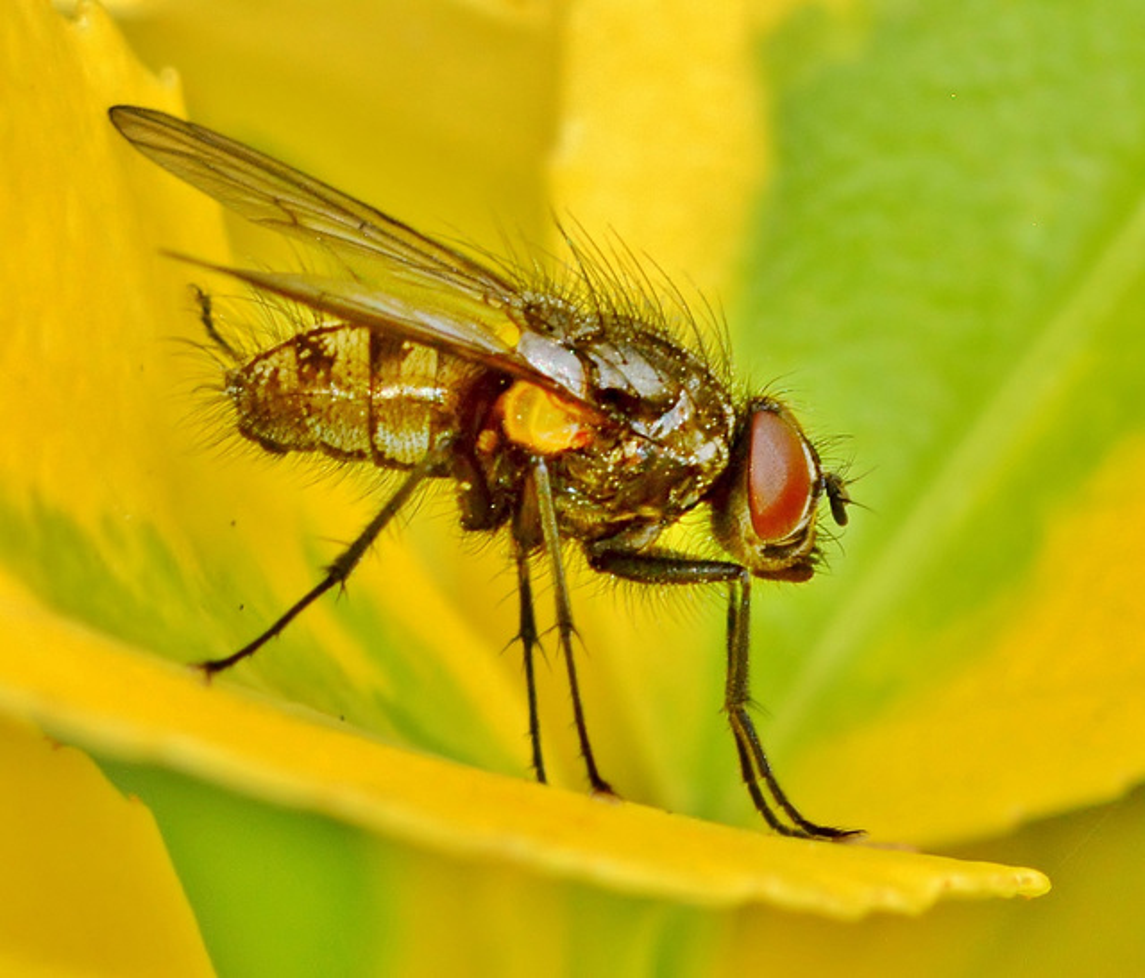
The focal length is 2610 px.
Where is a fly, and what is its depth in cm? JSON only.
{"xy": [517, 417], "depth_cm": 3.3}
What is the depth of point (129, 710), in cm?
2.1
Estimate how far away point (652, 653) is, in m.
0.033
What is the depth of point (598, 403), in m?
0.033
